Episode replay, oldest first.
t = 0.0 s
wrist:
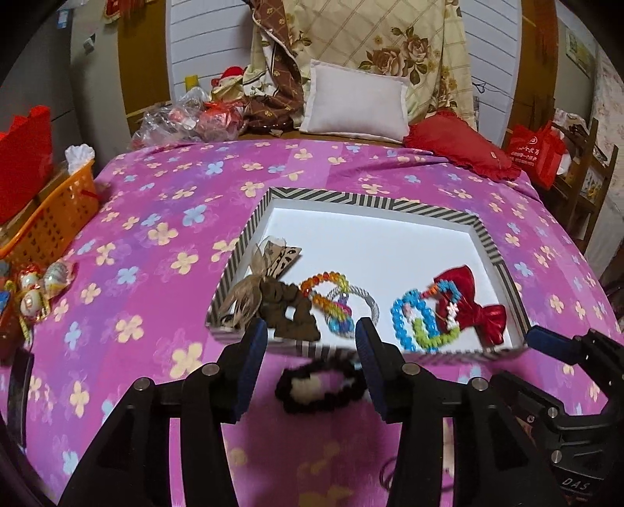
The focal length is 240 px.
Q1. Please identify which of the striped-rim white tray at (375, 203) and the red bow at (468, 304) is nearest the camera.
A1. red bow

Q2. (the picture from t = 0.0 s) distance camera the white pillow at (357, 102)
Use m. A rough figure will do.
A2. 0.72

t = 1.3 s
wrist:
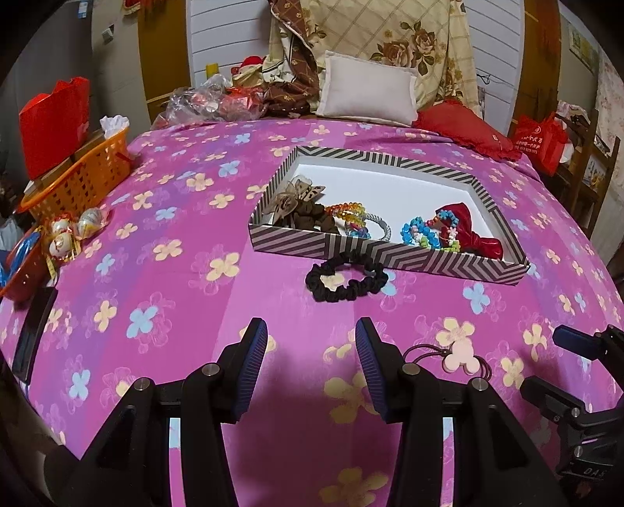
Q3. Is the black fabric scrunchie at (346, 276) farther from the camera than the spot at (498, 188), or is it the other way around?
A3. spot at (498, 188)

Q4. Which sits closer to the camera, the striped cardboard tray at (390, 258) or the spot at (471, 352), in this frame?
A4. spot at (471, 352)

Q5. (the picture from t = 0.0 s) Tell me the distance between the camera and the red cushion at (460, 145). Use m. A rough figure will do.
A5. 0.58

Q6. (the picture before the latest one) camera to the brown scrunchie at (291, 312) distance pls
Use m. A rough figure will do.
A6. 0.22

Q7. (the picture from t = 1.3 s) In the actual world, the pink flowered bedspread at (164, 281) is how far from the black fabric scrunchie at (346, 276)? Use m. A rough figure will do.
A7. 0.19

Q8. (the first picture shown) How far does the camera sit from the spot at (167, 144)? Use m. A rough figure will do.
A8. 0.60

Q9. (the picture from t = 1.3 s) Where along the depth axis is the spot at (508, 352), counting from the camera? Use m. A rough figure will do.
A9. 0.16

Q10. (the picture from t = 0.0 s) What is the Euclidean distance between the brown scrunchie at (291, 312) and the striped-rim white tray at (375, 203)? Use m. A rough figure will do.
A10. 0.20

